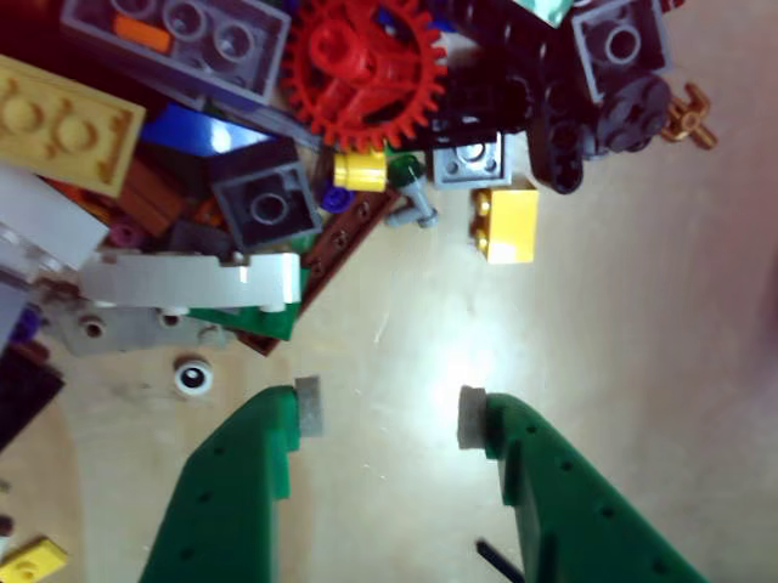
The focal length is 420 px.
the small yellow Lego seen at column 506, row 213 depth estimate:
0.11 m
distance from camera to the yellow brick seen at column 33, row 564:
0.13 m
